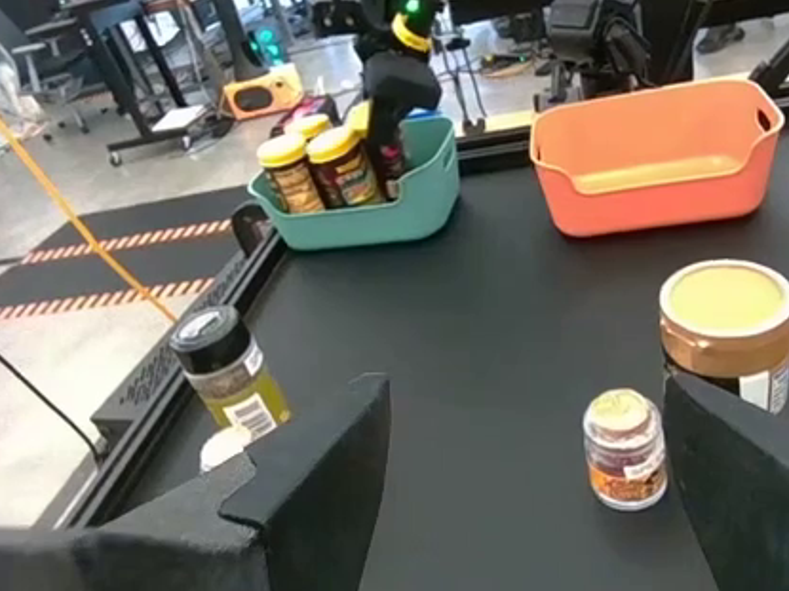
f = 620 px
**Question:** Jaw opening for the dark-lidded spice jar seen at 337,147?
A: 123 millimetres
B: 51 millimetres
C: 79 millimetres
**Answer:** B

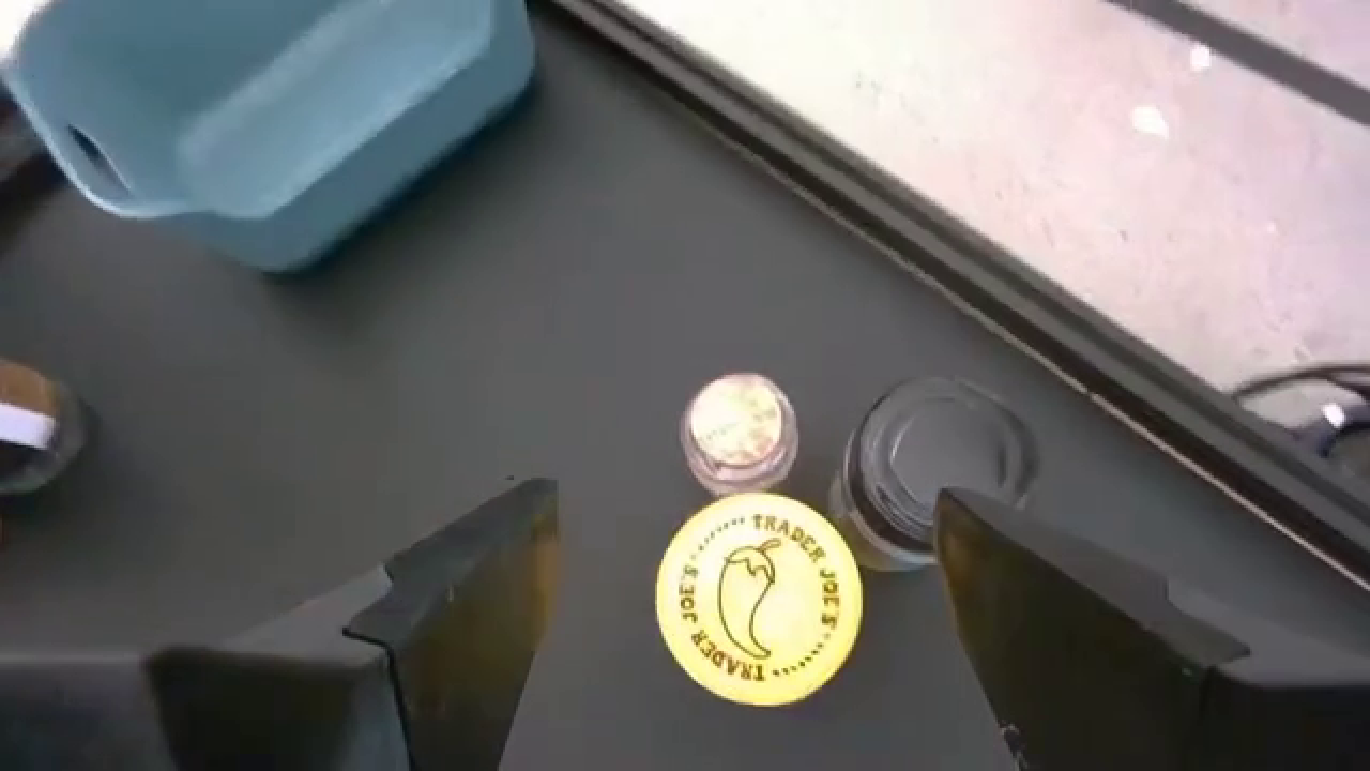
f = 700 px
**Question:** Jaw opening for the lid seen at 758,579?
A: 47 millimetres
B: 24 millimetres
C: 17 millimetres
D: 33 millimetres
**Answer:** A

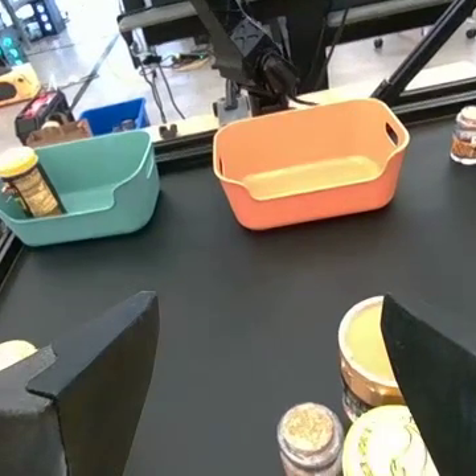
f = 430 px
**Question:** Jaw opening for the yellow-lidded jar seen at 20,171?
A: 44 millimetres
B: 27 millimetres
**Answer:** A

